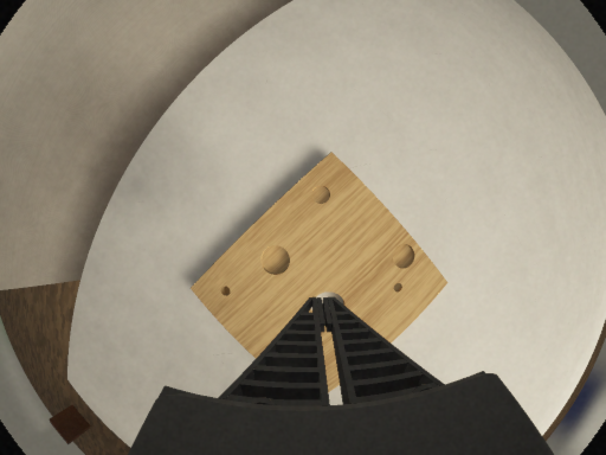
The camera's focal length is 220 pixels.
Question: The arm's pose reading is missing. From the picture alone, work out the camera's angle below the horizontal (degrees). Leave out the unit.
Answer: 86

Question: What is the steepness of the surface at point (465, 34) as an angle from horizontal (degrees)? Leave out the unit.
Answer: 0

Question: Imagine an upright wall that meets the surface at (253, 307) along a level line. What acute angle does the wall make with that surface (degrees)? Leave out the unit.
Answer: 90

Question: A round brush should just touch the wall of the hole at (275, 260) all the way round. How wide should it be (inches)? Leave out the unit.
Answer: 1

